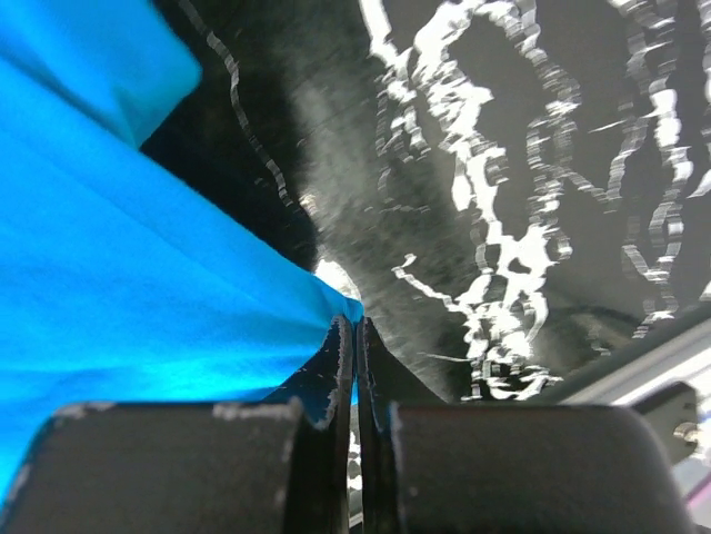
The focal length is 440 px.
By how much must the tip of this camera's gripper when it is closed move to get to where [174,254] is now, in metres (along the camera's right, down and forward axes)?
(-0.066, -0.026, 0.009)

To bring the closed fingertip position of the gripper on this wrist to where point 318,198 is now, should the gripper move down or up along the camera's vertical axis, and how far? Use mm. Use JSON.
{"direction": "up", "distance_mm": 51}

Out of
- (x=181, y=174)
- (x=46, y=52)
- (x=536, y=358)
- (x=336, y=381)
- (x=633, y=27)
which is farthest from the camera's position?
(x=536, y=358)

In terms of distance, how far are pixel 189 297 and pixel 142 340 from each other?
26 mm

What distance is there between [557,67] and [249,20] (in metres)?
0.14

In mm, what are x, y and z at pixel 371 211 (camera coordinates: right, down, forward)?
(5, -27, 196)

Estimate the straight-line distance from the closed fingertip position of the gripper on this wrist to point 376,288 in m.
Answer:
0.06

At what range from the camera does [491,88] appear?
0.19m

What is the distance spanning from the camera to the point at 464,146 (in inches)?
7.73

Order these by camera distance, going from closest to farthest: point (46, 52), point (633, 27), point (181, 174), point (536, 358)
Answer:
point (46, 52) → point (181, 174) → point (633, 27) → point (536, 358)

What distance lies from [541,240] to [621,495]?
213 mm

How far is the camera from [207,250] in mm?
158

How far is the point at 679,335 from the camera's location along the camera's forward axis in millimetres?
285

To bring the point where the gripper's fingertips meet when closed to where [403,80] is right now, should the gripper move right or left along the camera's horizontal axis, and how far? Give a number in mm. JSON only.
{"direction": "right", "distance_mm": 20}

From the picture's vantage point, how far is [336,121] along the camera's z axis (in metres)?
0.18

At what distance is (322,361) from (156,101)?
0.378 feet

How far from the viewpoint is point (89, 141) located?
14.3cm

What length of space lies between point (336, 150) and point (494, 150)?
0.07 m

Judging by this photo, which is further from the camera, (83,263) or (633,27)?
(633,27)

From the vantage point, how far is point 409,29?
6.80 inches

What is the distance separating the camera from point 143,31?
0.479ft

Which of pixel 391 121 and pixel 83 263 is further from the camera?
pixel 391 121

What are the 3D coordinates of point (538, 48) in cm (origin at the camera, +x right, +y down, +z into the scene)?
(7.8, -9.8, 18.9)

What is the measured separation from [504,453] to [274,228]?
166 millimetres

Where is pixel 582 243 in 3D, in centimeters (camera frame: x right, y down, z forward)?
(12.0, -1.6, 23.3)

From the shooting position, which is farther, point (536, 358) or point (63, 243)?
point (536, 358)

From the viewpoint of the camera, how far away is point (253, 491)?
0.099ft
